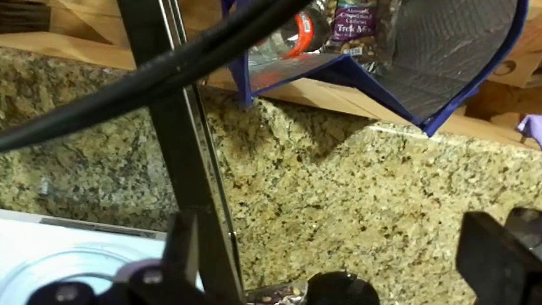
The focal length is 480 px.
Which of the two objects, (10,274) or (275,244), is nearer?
(10,274)

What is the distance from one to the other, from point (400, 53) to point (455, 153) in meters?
0.182

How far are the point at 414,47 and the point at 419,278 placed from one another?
36.7 cm

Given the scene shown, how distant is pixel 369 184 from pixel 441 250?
0.559 ft

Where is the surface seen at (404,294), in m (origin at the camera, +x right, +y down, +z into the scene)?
(0.218, 0.233, 0.799)

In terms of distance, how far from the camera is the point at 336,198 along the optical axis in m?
0.747

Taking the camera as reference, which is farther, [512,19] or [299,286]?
[299,286]

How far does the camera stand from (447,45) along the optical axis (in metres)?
0.663

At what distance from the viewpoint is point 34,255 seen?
63.9 cm

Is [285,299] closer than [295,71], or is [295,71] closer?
[295,71]

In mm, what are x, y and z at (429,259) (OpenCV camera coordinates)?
(254, 174, 791)

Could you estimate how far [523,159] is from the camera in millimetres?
772

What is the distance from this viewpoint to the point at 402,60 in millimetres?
785

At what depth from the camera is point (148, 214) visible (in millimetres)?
726

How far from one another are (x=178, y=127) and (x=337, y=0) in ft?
1.687

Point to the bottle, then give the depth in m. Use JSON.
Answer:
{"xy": [303, 34], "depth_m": 0.744}

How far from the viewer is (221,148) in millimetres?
709

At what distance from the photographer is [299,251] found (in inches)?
29.97
